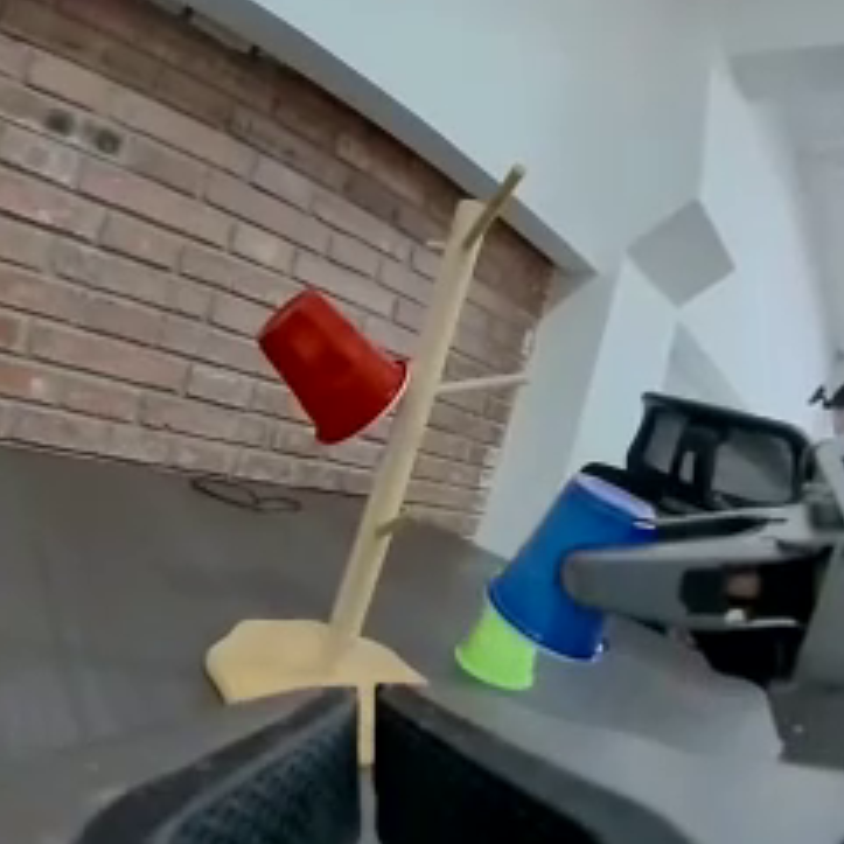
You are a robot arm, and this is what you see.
the red cup at (337, 376) width across:
53 mm.
the red cup at (337, 376) max extent:
84 mm.
the blue cup at (586, 513) camera distance:
237 mm.
deeper of the red cup at (337, 376) and the green cup at (495, 656):
The green cup.
